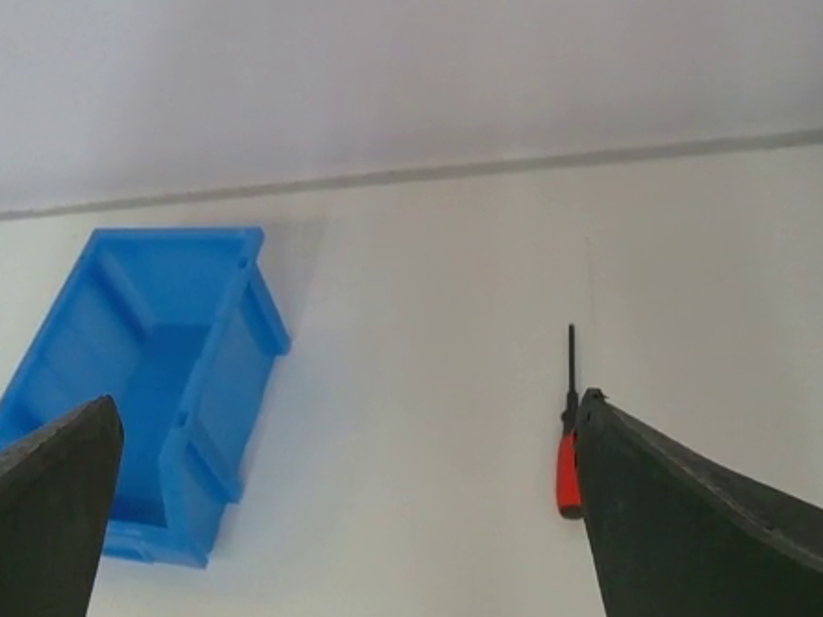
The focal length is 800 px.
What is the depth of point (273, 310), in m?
0.643
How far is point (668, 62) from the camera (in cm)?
67.1
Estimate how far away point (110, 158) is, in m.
0.821
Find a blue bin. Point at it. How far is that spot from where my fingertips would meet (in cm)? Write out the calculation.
Where the fingertips would meet: pixel (344, 417), depth ~ 14.9 cm
Blue bin: pixel (164, 334), depth ~ 71.7 cm
Ahead = object depth - fingertip depth = 71.7 - 14.9 = 56.8 cm
Right of the fingertips ~ -16.8 cm
Down from the fingertips ~ -1.0 cm
Straight-line distance = sqrt(ahead**2 + right**2 + down**2) = sqrt(56.8**2 + (-16.8)**2 + (-1.0)**2) = 59.2 cm
